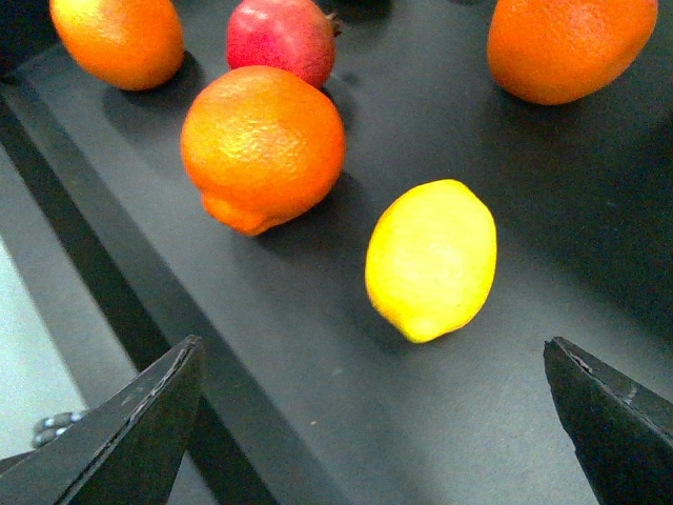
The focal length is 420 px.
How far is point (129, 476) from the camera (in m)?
0.07
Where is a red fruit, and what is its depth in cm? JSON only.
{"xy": [281, 37], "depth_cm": 28.8}
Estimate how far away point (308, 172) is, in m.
0.23
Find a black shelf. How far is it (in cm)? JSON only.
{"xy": [315, 422], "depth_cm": 22.3}
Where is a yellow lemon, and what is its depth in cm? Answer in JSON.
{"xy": [432, 262], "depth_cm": 19.3}
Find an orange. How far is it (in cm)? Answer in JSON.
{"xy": [264, 147], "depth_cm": 21.6}
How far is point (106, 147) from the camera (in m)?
0.34
